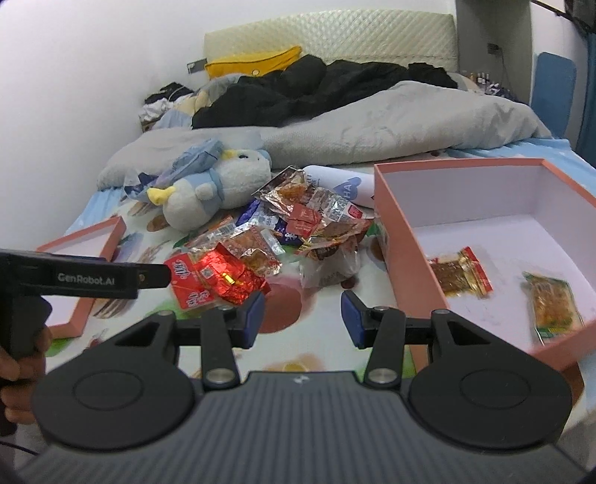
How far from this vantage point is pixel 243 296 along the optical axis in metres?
0.328

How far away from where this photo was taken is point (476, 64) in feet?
4.930

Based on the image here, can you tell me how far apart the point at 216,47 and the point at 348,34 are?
0.921m

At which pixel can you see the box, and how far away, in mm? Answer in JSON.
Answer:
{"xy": [406, 238], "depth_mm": 249}

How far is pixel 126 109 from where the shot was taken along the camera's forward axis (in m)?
1.409

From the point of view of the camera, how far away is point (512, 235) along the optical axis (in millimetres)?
367

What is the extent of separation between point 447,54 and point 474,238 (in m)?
1.854

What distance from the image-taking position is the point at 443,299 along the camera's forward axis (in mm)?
166

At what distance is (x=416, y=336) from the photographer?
0.084 m

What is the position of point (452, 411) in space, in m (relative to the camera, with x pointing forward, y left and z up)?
(0.040, -0.030, -0.036)

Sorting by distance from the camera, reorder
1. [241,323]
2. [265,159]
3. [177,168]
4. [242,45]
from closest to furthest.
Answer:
[241,323], [177,168], [265,159], [242,45]

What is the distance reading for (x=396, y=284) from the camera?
310 mm

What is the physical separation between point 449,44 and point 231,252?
207.5cm

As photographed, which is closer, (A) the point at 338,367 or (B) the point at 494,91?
(A) the point at 338,367

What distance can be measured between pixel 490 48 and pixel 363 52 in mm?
1056

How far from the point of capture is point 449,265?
13.39 inches

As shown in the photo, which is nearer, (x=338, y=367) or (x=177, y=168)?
(x=338, y=367)

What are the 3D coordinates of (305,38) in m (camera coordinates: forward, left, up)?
(1.527, -0.019, 1.285)
